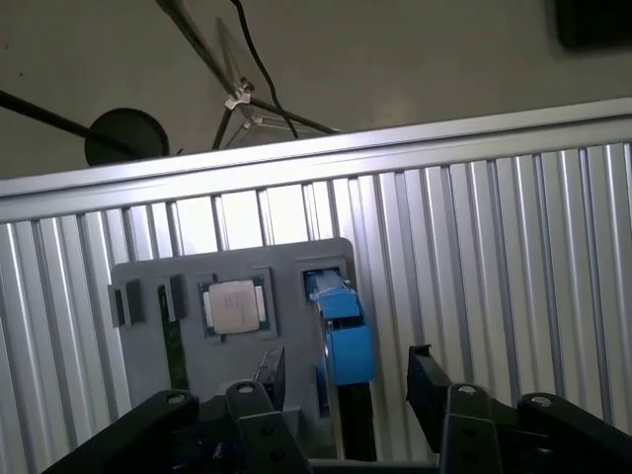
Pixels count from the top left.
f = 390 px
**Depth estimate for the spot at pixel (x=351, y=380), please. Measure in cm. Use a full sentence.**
The estimated depth of the spot at pixel (x=351, y=380) from the camera is 18.3 cm.

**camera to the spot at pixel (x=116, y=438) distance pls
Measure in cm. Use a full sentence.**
Measured from the camera, the spot at pixel (x=116, y=438) is 9.0 cm away.

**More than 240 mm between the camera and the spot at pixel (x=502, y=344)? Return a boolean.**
True

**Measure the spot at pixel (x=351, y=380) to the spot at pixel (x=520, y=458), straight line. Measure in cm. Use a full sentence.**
Taking depth into account, the spot at pixel (x=351, y=380) and the spot at pixel (x=520, y=458) are 8.7 cm apart.

